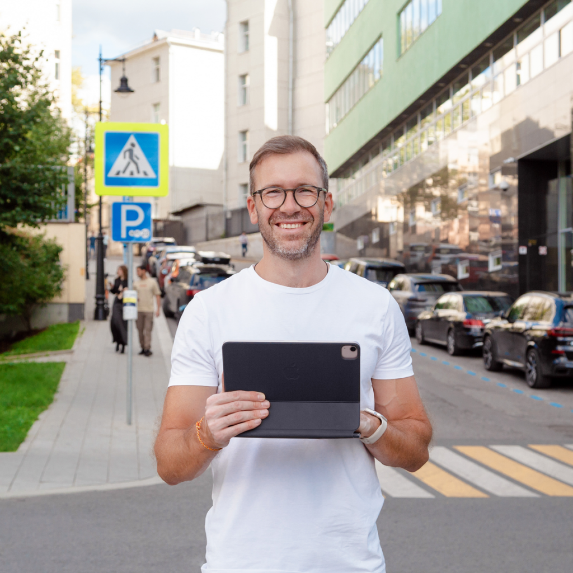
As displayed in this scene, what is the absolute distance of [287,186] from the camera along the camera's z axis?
2.60m

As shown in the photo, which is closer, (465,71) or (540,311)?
(540,311)

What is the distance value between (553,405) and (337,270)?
11475 mm

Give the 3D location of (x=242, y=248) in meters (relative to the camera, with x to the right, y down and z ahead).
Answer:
(-2.97, -2.59, 55.59)

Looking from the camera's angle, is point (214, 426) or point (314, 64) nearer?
point (214, 426)

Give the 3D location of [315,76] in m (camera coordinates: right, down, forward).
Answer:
(2.17, -15.49, 60.88)

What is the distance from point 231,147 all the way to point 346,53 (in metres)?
18.3

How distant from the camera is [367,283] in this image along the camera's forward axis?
267cm

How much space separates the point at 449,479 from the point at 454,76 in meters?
26.9

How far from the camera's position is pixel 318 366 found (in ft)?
7.35

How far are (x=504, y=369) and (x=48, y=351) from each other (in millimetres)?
10048

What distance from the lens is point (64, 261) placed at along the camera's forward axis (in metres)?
25.0

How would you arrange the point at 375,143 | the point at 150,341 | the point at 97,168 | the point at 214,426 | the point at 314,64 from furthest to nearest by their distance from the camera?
the point at 314,64 → the point at 375,143 → the point at 150,341 → the point at 97,168 → the point at 214,426

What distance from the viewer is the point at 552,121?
24188mm

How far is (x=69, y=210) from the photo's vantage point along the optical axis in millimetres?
25375

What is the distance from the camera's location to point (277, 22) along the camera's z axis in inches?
2443

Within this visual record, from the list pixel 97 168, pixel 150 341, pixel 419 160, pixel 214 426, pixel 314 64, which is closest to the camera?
pixel 214 426

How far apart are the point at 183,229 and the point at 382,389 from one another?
67324 mm

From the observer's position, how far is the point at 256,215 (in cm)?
270

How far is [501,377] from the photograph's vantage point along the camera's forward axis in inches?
639

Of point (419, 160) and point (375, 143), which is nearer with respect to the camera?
point (419, 160)

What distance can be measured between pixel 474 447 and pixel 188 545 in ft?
15.8

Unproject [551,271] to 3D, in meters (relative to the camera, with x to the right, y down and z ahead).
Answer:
(8.61, -0.50, 26.77)
